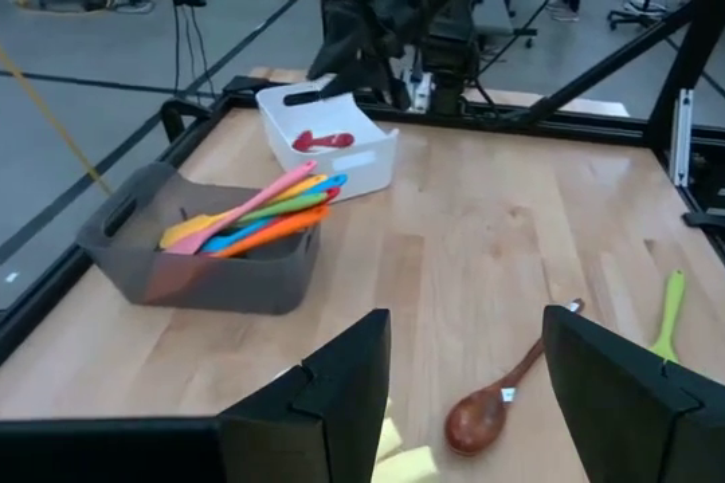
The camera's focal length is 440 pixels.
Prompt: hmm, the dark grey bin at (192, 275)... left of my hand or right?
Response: I'm going with left.

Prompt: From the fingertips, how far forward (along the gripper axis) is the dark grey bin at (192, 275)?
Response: 25.3 centimetres ahead.

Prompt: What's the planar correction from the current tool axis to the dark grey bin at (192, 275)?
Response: The gripper should go 21.6 centimetres left and 10.0 centimetres down.

